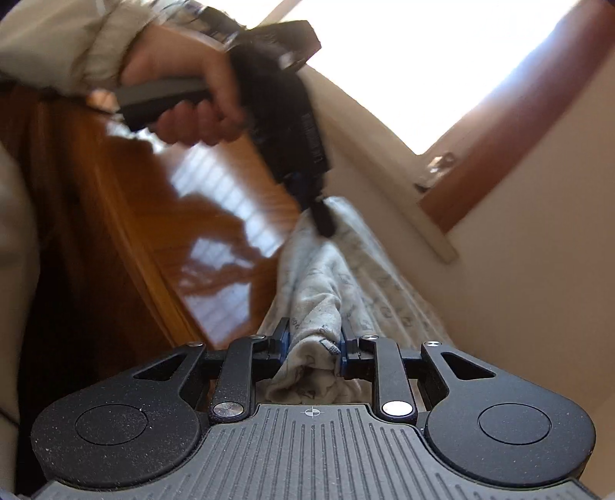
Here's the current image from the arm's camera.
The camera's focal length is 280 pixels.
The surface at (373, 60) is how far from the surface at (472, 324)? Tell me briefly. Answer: 67.0 centimeters or so.
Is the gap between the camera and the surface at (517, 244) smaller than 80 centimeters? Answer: Yes
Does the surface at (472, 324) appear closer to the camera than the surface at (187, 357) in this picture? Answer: No
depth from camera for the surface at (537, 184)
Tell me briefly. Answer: 41.8 centimeters or so.
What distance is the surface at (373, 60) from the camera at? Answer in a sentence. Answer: It's about 59.3 centimeters away.
